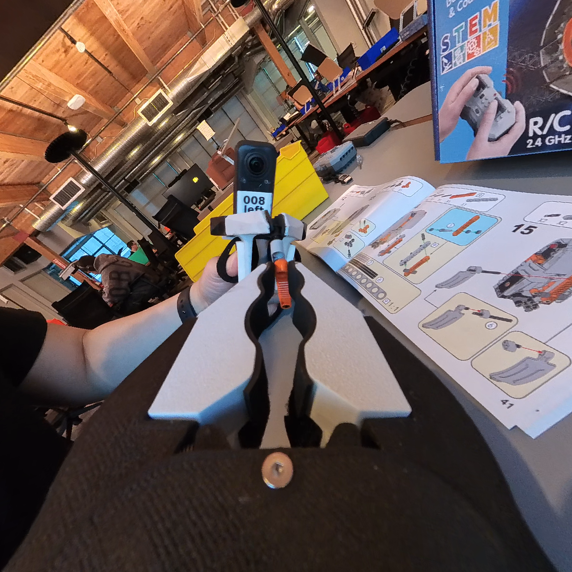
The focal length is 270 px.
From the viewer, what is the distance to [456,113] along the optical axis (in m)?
0.213

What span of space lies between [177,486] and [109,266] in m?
3.638

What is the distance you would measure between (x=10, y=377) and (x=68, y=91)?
5219mm

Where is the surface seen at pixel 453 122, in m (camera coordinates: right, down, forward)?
(0.136, -0.132, 0.218)

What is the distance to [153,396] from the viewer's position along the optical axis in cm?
6.7

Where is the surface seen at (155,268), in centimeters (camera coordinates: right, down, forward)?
(-178.9, -23.1, 361.3)

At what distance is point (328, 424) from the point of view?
0.232 ft

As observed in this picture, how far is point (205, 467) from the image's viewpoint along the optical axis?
50 mm

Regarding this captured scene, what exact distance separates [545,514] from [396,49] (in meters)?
2.683

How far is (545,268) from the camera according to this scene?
13.9 centimetres

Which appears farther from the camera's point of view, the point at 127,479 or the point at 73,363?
the point at 73,363

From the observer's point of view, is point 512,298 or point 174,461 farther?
point 512,298

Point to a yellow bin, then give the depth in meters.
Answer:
(295, 187), 0.446 meters

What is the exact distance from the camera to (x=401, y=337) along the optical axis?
16.8 centimetres

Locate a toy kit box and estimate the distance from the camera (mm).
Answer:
[514,54], 164 mm

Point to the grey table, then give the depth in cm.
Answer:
(415, 156), 35.1 cm

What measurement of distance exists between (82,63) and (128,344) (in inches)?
217.63

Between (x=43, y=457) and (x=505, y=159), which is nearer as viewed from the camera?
(x=505, y=159)

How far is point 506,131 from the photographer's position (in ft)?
0.603

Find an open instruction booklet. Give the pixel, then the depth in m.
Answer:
(480, 277), 0.160 m

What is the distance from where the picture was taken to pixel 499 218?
7.10 inches

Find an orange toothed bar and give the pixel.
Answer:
(283,286)
